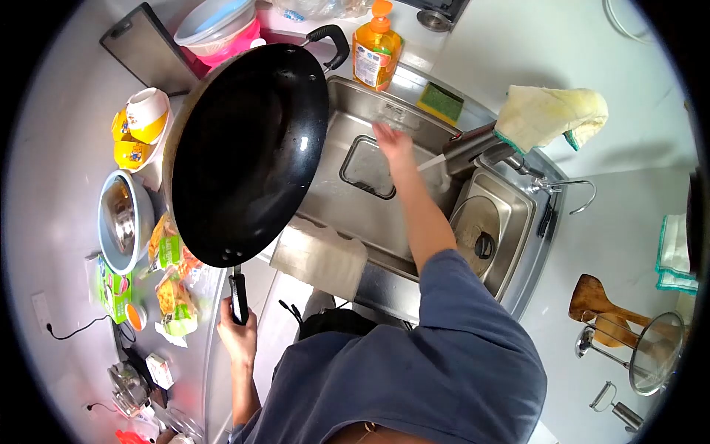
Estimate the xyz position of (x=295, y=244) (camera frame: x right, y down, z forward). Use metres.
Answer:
(-0.145, 0.051, 0.530)

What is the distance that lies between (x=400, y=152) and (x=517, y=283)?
0.534m

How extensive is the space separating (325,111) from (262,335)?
1.607 metres

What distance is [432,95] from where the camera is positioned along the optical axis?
1.625 ft

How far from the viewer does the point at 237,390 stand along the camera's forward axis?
0.288 metres

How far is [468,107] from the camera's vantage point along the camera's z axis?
491 mm

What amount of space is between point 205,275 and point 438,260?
0.595 m

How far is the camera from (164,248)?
1.332 ft

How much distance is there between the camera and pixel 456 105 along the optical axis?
1.619 feet

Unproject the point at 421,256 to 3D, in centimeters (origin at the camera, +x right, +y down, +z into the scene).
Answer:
(11.3, 5.8, 38.0)

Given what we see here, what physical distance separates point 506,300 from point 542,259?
0.580 ft

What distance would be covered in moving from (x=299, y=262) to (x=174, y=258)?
326mm

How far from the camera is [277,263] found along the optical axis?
1.744 feet

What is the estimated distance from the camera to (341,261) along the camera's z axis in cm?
53.9

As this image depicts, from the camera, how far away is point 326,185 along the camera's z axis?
710 mm

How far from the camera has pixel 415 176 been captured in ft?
1.412

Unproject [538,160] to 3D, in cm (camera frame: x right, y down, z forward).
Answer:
(57.6, -19.8, 52.9)

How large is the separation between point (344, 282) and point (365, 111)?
51.2 cm
